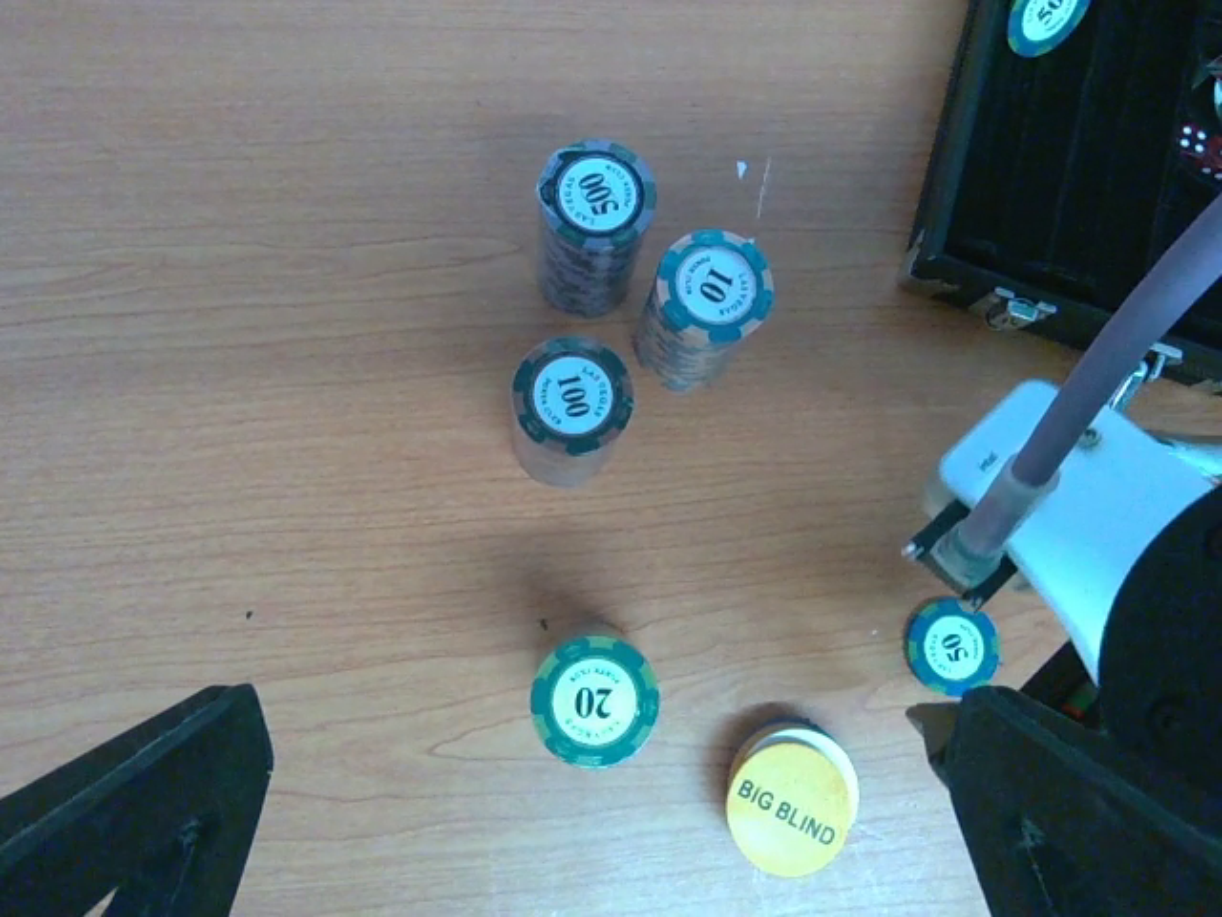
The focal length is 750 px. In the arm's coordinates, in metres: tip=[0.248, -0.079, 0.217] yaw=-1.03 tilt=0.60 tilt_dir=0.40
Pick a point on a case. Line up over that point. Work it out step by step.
Case: pixel (1062, 180)
Spot straight below the gripper: (566, 646)
Gap right in the image ≈ 0.221 m
Gap up in the image ≈ 0.197 m
Image right, in the arm's axes = (cos(yaw), sin(yaw)) = (cos(-1.03), sin(-1.03)) = (0.515, -0.857)
Image up, in the arm's axes = (-sin(yaw), cos(yaw)) = (0.857, 0.515)
Move = gap right × image right + gap up × image up = 0.221 × (0.515, -0.857) + 0.197 × (0.857, 0.515) = (0.283, -0.088) m
Target = tip + move = (0.248, -0.079) + (0.283, -0.088) = (0.531, -0.167) m
Distance to move = √(0.283² + (-0.088)²) = 0.296 m
Lined up before moving (within 0.02 m)? 0.296 ≥ 0.02, so no
